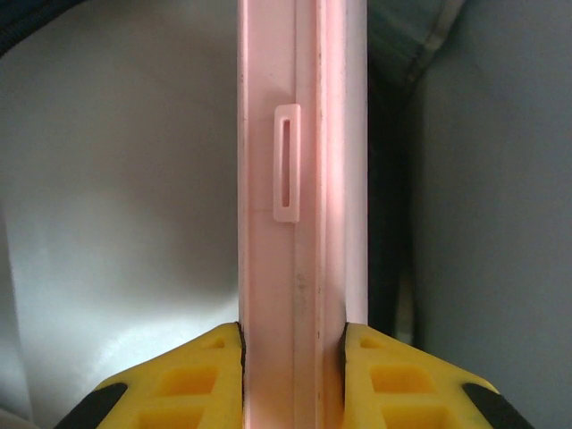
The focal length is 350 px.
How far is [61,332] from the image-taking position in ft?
0.500

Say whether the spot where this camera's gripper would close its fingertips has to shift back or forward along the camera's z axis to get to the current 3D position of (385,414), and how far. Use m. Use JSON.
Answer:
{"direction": "back", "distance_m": 0.038}

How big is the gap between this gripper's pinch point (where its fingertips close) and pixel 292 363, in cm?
1.5

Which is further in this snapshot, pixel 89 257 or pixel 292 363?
pixel 89 257

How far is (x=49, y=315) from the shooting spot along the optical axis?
0.149 metres

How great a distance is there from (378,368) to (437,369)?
11 mm

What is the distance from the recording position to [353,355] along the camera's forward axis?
74 millimetres

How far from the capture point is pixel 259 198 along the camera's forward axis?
8.1cm

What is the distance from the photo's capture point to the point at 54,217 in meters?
0.151

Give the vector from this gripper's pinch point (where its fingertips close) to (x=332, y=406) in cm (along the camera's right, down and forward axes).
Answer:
(0.9, 0.7, -1.7)

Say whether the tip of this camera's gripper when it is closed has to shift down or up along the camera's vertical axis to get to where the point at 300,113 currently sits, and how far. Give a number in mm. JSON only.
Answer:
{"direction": "up", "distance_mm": 57}

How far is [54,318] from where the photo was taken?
15.0cm

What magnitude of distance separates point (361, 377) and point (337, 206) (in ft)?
0.113

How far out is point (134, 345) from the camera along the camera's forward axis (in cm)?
17.6

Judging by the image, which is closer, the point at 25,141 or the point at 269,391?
the point at 269,391

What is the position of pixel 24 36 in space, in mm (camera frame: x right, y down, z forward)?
(-107, -74, 144)

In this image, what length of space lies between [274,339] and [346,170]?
0.042 m

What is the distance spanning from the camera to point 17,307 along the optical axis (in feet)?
0.459

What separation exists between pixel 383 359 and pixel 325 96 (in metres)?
0.057

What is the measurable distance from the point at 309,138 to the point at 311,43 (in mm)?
22

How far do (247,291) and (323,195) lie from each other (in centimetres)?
2.9

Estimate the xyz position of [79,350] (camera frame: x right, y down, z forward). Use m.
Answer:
(-0.093, 0.061, 0.158)

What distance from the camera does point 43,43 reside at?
15.1cm

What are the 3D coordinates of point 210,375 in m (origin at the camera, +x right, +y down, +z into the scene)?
(-0.014, 0.031, 0.069)
